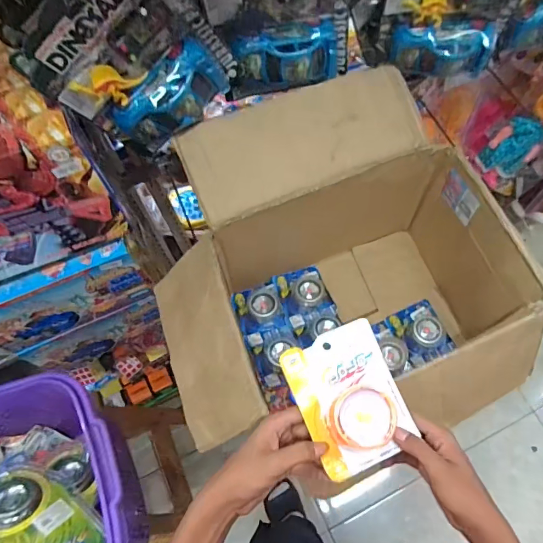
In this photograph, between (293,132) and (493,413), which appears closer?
(293,132)

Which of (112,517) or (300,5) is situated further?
(300,5)

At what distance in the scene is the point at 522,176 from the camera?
149.7 centimetres

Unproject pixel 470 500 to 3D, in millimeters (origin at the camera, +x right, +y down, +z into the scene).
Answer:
(189, 217, 356)

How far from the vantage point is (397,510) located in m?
1.269

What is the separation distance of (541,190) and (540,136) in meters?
0.287

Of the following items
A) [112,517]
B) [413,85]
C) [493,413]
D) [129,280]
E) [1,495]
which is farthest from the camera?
[493,413]

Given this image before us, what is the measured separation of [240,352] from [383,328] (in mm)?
364

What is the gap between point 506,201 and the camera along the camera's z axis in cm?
155.8

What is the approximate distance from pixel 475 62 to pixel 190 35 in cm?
43.9

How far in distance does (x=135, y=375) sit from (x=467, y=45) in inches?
45.35

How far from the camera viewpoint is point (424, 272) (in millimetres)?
809

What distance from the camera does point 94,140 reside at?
86.8cm

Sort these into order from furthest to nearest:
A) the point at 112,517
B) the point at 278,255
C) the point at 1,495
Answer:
the point at 278,255 → the point at 1,495 → the point at 112,517

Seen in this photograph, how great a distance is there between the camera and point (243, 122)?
626 mm

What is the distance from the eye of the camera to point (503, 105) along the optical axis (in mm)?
1127

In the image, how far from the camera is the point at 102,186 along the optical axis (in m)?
0.575

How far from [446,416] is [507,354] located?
0.124 meters

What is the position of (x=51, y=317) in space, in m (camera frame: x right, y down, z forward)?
(-0.374, 0.086, 0.742)

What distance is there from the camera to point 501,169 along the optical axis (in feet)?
4.005

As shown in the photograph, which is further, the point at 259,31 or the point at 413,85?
the point at 413,85

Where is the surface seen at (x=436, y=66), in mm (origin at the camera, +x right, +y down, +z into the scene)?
(267, -321, 668)

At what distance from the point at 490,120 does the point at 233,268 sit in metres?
0.895
